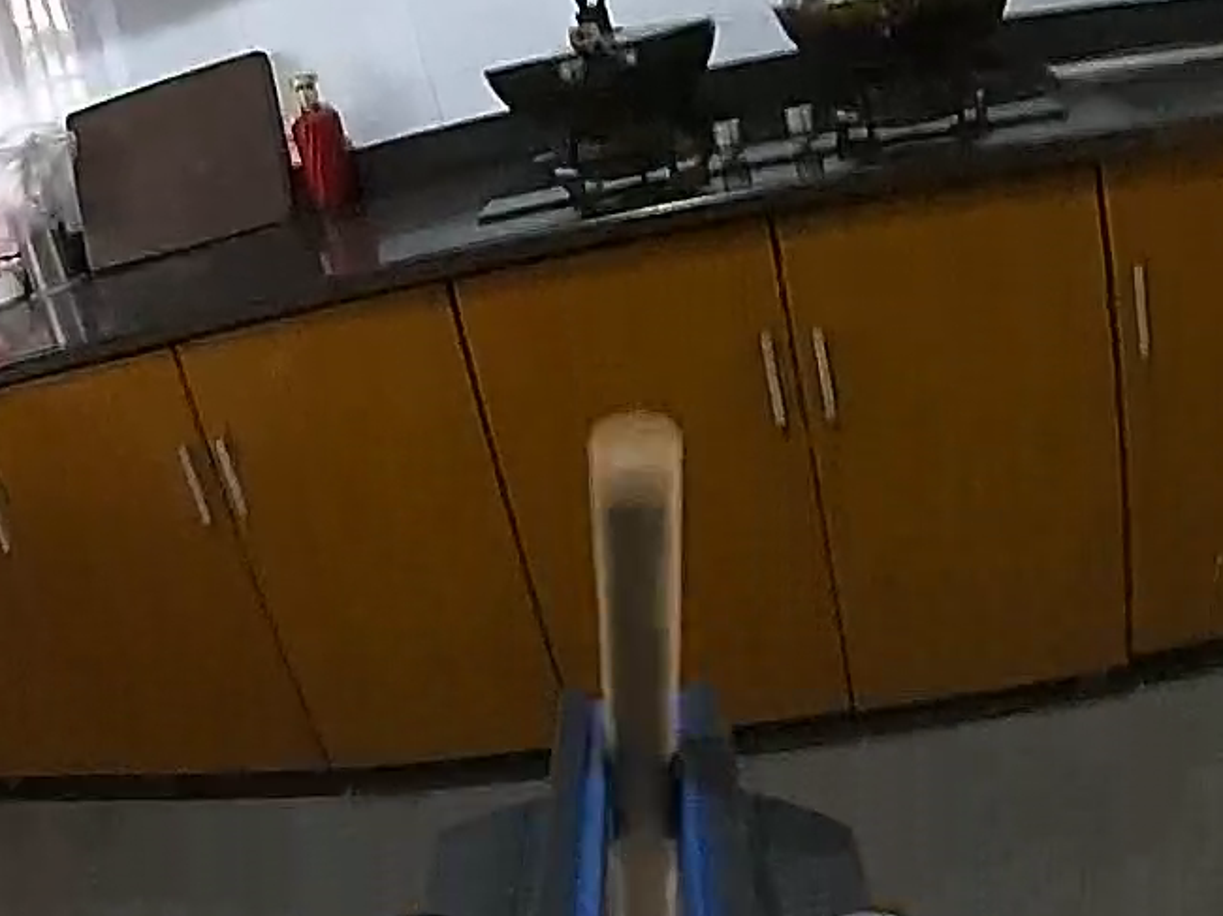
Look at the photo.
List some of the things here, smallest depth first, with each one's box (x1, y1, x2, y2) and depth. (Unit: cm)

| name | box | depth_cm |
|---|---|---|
| black gas stove | [478, 58, 1065, 226] | 140.8 |
| black wok | [485, 19, 715, 141] | 143.3 |
| red bottle | [290, 73, 359, 214] | 181.0 |

